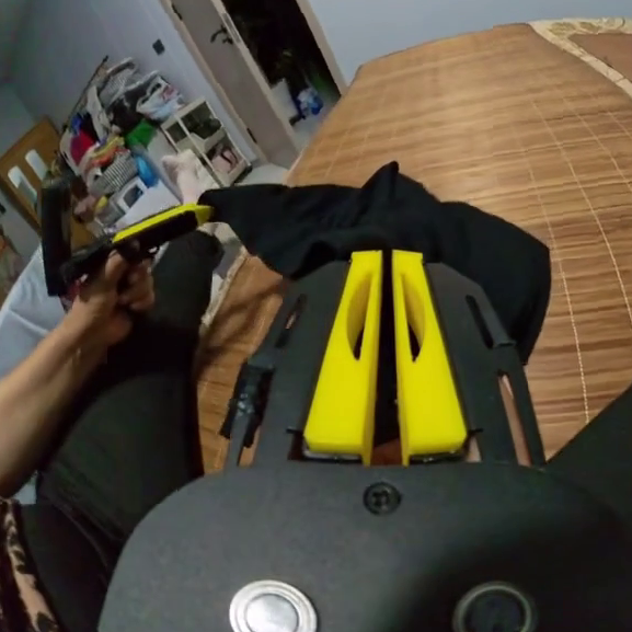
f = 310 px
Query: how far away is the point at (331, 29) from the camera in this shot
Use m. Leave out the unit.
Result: 1.64
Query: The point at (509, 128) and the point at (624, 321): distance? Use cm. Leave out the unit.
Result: 49
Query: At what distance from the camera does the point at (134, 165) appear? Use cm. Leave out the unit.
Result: 256
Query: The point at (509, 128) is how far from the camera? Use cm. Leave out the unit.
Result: 48
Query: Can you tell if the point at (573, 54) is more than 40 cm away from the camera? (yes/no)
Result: yes
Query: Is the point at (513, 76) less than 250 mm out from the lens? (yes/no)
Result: no
